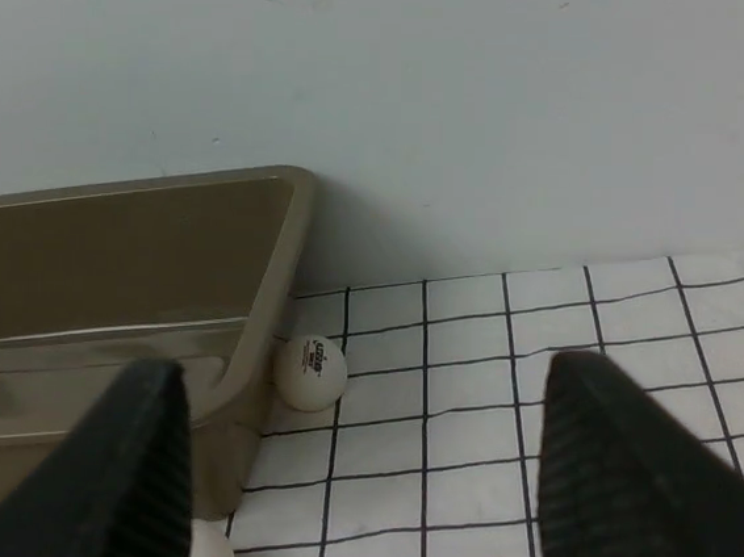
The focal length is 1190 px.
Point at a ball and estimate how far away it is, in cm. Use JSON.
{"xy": [310, 367], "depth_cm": 63.9}
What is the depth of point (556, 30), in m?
0.64
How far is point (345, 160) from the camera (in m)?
0.70
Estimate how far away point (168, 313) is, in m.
0.75
